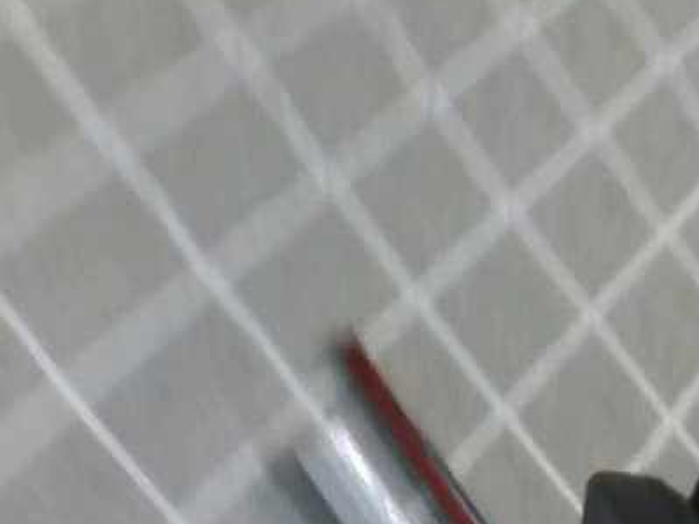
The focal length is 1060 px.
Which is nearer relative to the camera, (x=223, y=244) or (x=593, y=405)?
(x=223, y=244)

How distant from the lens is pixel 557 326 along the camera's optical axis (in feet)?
1.05

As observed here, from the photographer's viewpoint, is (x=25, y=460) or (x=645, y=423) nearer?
(x=25, y=460)

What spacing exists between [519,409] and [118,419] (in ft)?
0.39

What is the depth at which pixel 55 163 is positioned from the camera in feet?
0.84

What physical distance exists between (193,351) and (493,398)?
9.0cm

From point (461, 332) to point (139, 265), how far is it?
95mm

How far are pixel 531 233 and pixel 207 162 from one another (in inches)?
4.14

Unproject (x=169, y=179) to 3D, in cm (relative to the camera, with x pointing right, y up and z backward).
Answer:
(-4.6, 2.1, -27.0)

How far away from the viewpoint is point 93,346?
24.8 cm

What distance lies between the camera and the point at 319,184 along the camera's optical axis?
0.29 meters

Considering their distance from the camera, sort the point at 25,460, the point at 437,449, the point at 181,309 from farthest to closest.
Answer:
the point at 437,449 > the point at 181,309 > the point at 25,460

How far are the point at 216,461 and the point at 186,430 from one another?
0.035ft

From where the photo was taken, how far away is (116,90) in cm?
26.9

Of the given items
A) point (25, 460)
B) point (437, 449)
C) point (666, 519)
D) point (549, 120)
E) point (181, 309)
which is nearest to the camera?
point (666, 519)

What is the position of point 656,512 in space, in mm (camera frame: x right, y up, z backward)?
(29, -24, -104)

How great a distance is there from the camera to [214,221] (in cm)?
27.3

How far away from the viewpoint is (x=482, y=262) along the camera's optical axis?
1.027ft

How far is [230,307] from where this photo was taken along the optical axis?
0.27 metres

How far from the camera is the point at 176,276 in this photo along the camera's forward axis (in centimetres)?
26.4

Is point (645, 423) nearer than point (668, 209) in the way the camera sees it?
Yes

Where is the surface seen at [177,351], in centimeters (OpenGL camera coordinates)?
(-4.2, -2.2, -25.8)

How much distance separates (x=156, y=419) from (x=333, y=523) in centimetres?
5.3
